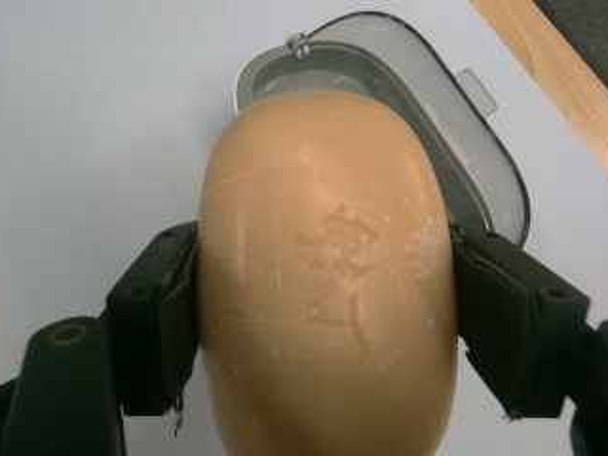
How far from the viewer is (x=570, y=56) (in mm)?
279

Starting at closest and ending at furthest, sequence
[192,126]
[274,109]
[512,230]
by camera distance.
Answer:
1. [274,109]
2. [512,230]
3. [192,126]

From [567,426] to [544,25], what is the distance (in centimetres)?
24.9

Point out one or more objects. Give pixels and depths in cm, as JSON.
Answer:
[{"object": "tan oval soap bar", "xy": [325, 276], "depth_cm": 7.4}, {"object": "soap dish", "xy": [458, 143], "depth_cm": 17.6}]

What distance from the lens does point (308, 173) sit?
0.079 m

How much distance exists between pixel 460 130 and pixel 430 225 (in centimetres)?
10.2

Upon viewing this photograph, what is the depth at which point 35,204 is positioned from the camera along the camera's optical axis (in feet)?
0.616

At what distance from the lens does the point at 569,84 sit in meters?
0.271

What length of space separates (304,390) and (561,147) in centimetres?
22.7

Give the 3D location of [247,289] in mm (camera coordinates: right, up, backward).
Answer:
(-10, -11, -76)

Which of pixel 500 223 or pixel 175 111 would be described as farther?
pixel 175 111

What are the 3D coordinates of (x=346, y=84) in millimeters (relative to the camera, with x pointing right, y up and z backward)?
(20, 67, -193)

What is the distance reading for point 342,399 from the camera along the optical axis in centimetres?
7.2

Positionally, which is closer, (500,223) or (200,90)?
(500,223)

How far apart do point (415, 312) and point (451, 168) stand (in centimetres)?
11.7

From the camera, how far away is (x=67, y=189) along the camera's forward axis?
19.2 centimetres

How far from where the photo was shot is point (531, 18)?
0.926ft

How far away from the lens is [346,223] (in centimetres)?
7.7
